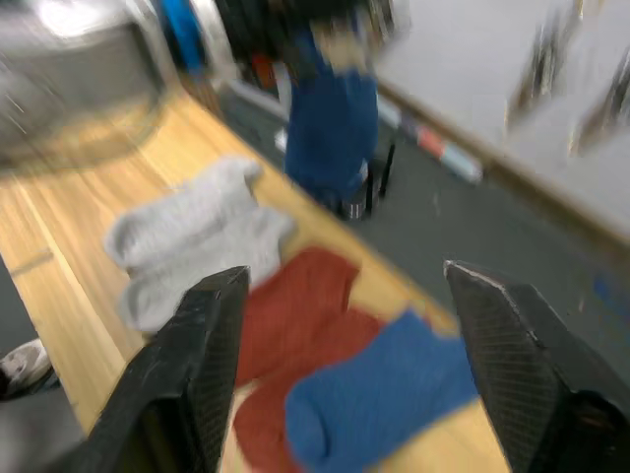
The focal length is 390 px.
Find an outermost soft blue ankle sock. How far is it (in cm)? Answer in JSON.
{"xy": [361, 406], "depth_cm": 29.5}
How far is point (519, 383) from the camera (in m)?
0.069
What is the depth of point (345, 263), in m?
0.367
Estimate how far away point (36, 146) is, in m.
0.206
